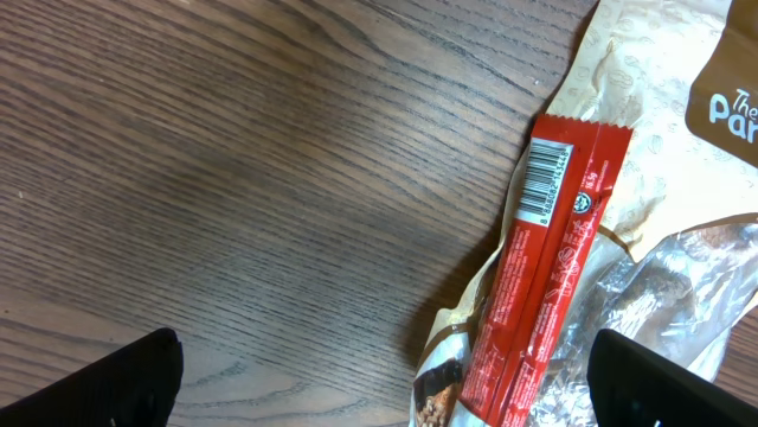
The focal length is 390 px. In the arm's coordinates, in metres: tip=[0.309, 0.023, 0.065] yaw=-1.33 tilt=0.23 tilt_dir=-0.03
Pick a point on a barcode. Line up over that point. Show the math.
Barcode: at (548, 153)
Spot straight below the gripper: (367, 251)
Gap right in the image: about 0.070 m
Gap up in the image: about 0.045 m
Image right, in the arm's axes = (cos(yaw), sin(yaw)) = (cos(-1.33), sin(-1.33)) = (0.238, -0.971)
Image up, in the arm's axes = (-sin(yaw), cos(yaw)) = (0.971, 0.238)
Move = gap right * image right + gap up * image up = 0.070 * (0.238, -0.971) + 0.045 * (0.971, 0.238) = (0.060, -0.057) m
New position = tip + move = (0.309, 0.023) + (0.060, -0.057) = (0.369, -0.034) m
Length of the move = sqrt(0.060^2 + (-0.057)^2) = 0.083 m
Lined up before the move (within 0.02 m)? 0.083 >= 0.02, so no
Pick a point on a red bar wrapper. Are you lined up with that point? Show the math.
Red bar wrapper: at (577, 150)
Spot straight below the gripper: (367, 251)
Gap right in the image: about 0.077 m
Gap up in the image: about 0.046 m
Image right, in the arm's axes = (cos(yaw), sin(yaw)) = (cos(-1.33), sin(-1.33)) = (0.238, -0.971)
Image up, in the arm's axes = (-sin(yaw), cos(yaw)) = (0.971, 0.238)
Move = gap right * image right + gap up * image up = 0.077 * (0.238, -0.971) + 0.046 * (0.971, 0.238) = (0.063, -0.064) m
New position = tip + move = (0.309, 0.023) + (0.063, -0.064) = (0.372, -0.041) m
Length of the move = sqrt(0.063^2 + (-0.064)^2) = 0.090 m
Lined up (within 0.02 m)? 0.090 >= 0.02, so no
